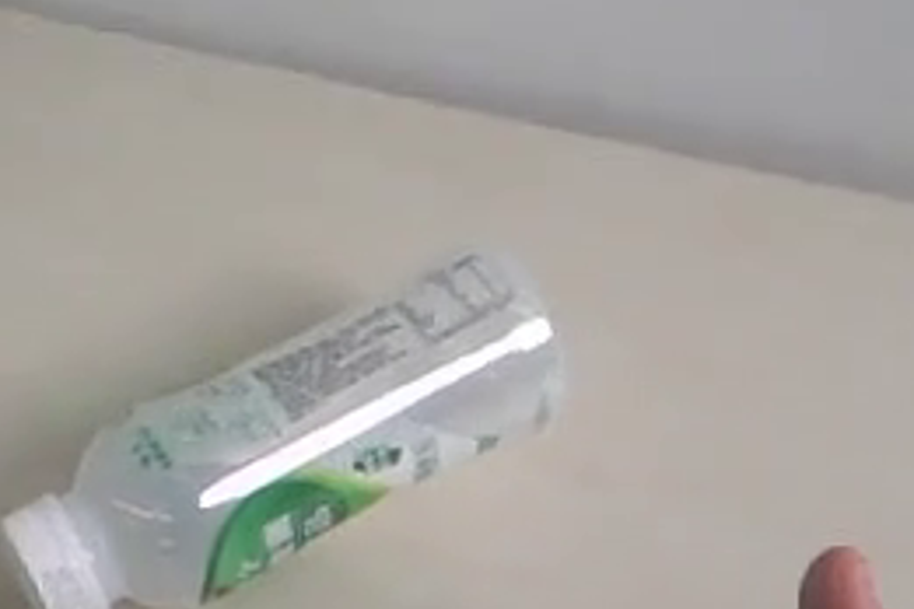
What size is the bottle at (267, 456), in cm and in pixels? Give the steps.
Actual span ≈ 17.1 cm
Edge pixels: (23, 579), (543, 319)
Span in the image = √((543 − 23)² + (579 − 319)²) = 581 px
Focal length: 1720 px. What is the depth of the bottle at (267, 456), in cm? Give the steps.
Depth = focal length × actual span / span in the image = 1720 × 17.1 / 581 = 50.6 cm
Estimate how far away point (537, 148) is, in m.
0.640
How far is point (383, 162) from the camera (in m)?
0.648
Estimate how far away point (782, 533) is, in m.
0.521
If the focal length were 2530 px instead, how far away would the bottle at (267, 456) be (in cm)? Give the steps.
Depth = focal length × actual span / span in the image = 2530 × 17.1 / 581 = 74.5 cm
